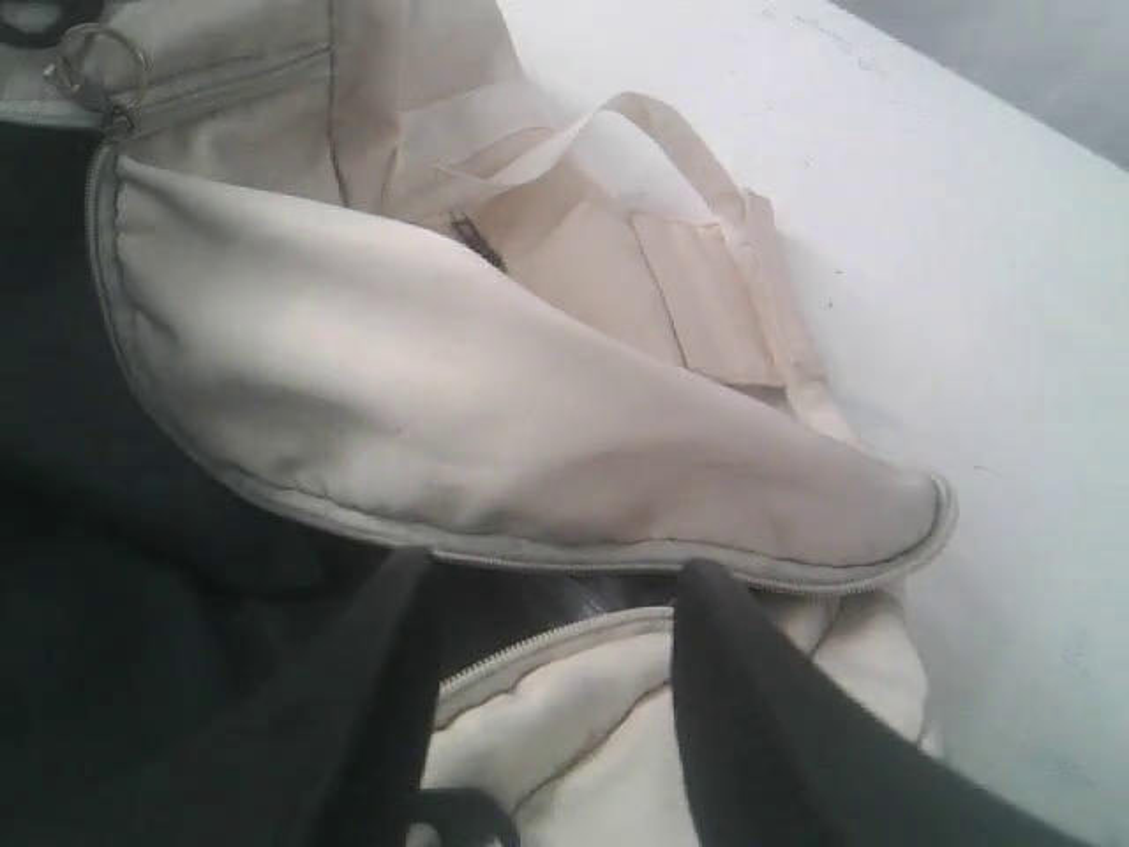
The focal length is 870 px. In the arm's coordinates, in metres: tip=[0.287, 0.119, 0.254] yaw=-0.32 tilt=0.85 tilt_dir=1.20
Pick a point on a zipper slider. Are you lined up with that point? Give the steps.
Zipper slider: at (76, 87)
Spot straight below the gripper: (512, 768)
Offset right in the picture ≈ -0.176 m
Offset up in the picture ≈ 0.229 m
Picture right, in the arm's axes = (cos(yaw), sin(yaw)) = (cos(-0.32), sin(-0.32)) = (0.949, -0.315)
Picture up, in the arm's axes = (-sin(yaw), cos(yaw)) = (0.315, 0.949)
Move = offset right × picture right + offset up × picture up = -0.176 × (0.949, -0.315) + 0.229 × (0.315, 0.949) = (-0.095, 0.273) m
New position = tip + move = (0.287, 0.119) + (-0.095, 0.273) = (0.192, 0.392) m
Distance to move = √((-0.095)² + 0.273²) = 0.289 m
Lined up (within 0.02 m)? 0.289 ≥ 0.02, so no
